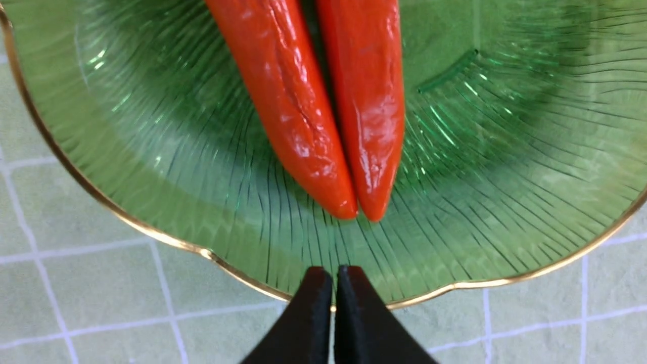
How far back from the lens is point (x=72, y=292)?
approx. 19.8 centimeters
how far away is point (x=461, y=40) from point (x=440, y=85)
approx. 1.8 centimeters
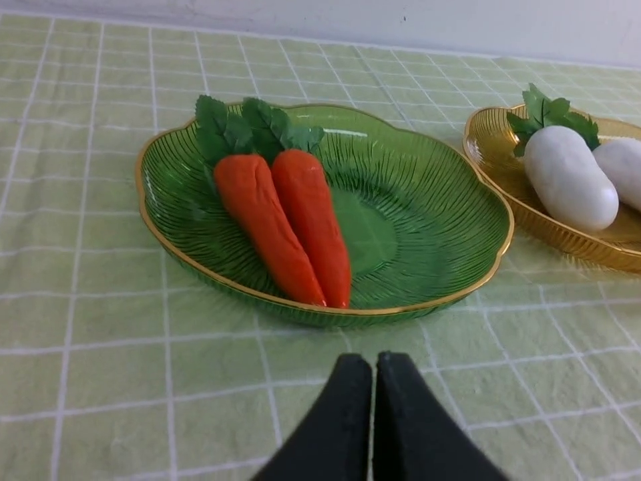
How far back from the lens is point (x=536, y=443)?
approx. 30.2 centimeters
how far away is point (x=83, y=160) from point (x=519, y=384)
approx. 33.3 centimeters
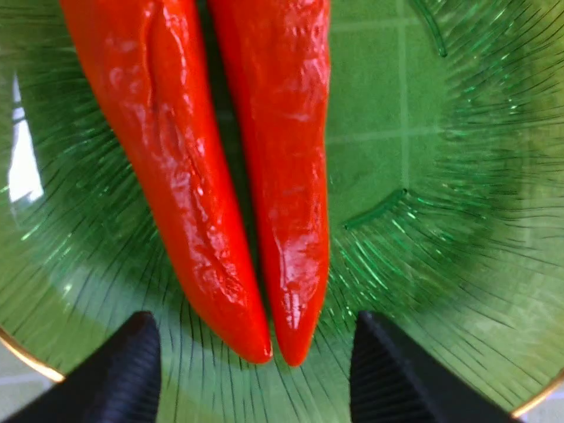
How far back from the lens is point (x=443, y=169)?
approx. 20.5 centimeters
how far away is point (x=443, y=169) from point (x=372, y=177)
approx. 2.7 centimeters
